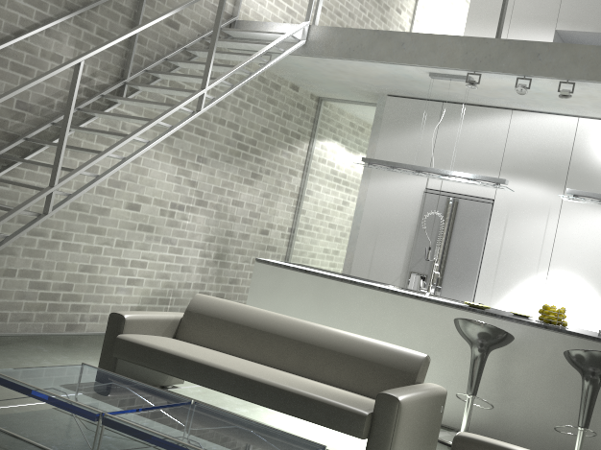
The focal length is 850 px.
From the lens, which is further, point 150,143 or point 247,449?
point 150,143

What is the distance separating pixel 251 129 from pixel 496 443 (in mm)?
6060

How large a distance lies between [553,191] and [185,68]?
151 inches

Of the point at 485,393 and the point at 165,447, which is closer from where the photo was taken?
the point at 165,447

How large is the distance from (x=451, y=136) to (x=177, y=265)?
3.20m

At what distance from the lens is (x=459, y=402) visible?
6.82 meters

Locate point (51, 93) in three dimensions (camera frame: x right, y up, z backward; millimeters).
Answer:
(-1996, 1054, -6782)

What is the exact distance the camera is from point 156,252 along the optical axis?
8329 mm

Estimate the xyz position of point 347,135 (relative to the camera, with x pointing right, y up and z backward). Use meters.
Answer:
(0.57, 1.09, -10.39)

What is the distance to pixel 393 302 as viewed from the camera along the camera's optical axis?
7.17 meters

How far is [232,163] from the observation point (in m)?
9.21

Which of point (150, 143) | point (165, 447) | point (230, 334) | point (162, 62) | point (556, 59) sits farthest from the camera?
point (162, 62)

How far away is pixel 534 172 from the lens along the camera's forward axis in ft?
28.3

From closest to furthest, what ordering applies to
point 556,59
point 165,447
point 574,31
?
1. point 165,447
2. point 556,59
3. point 574,31

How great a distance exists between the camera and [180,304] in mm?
8844

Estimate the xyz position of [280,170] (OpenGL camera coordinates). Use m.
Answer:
(-0.24, 0.65, -10.12)

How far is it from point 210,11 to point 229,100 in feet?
3.23

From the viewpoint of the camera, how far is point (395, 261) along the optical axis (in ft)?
30.3

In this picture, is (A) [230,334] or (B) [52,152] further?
(B) [52,152]

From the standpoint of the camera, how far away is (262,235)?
10028 mm

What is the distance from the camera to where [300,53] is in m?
8.31

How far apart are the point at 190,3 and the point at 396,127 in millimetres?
3417

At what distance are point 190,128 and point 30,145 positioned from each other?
2.07m
